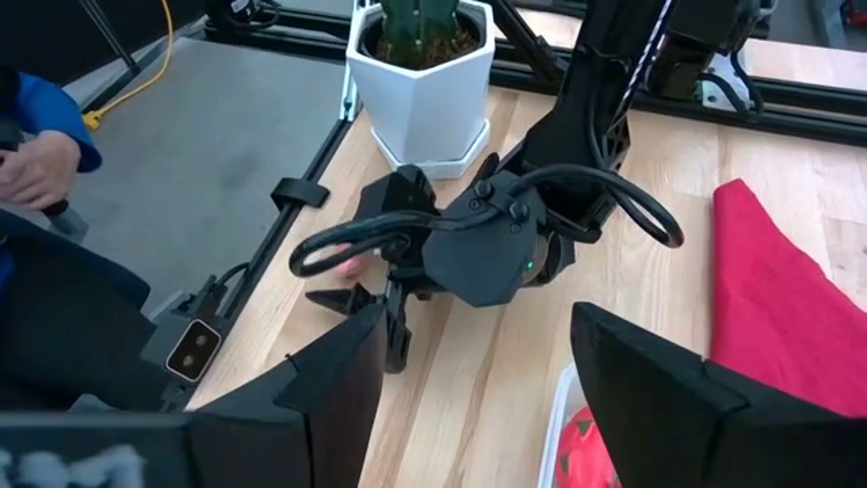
Robot self-check: advance 6.6 inches in gripper direction; still short of the strawberry near (584,458)?
Answer:
Nope.
Which direction, left or right, aligns the end effector with the strawberry near (584,458)?
Answer:
Right.
